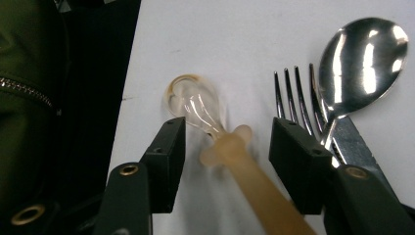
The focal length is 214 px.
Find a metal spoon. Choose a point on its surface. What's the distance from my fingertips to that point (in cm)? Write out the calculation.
Where the fingertips would meet: at (224, 129), depth ≈ 11.2 cm
Metal spoon: at (362, 63), depth ≈ 11.4 cm
Forward = object depth - fingertip depth = 11.4 - 11.2 = 0.2 cm
Right of the fingertips ≈ 7.5 cm
Down from the fingertips ≈ -3.6 cm
Straight-line distance = √(forward² + right² + down²) = √(0.2² + 7.5² + (-3.6)²) = 8.3 cm
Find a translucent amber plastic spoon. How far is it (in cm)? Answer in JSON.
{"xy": [230, 157], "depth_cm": 8.8}
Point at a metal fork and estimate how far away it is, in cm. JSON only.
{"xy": [291, 97], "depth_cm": 12.0}
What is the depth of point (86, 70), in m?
0.179
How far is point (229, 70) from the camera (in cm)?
13.2
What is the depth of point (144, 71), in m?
0.135
